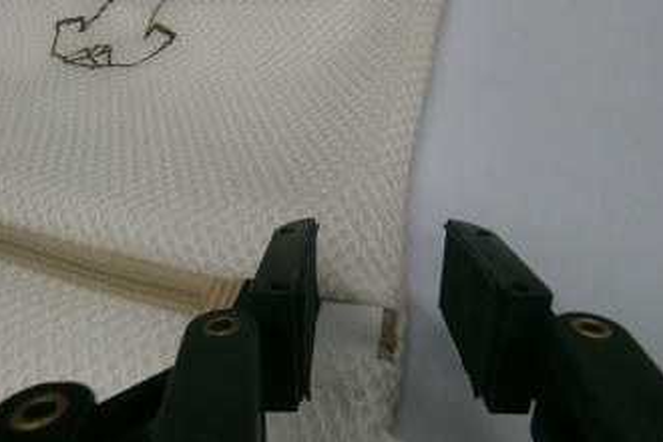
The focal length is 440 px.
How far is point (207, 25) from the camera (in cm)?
20.9
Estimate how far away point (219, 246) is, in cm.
12.3
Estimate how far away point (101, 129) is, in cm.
17.9
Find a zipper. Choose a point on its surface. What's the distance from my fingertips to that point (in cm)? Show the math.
Where the fingertips would meet: at (377, 266), depth ≈ 11.2 cm
Zipper: at (69, 264), depth ≈ 13.7 cm
Forward = object depth - fingertip depth = 13.7 - 11.2 = 2.5 cm
Right of the fingertips ≈ -9.5 cm
Down from the fingertips ≈ 0.1 cm
Straight-line distance = sqrt(forward^2 + right^2 + down^2) = sqrt(2.5^2 + (-9.5)^2 + 0.1^2) = 9.8 cm
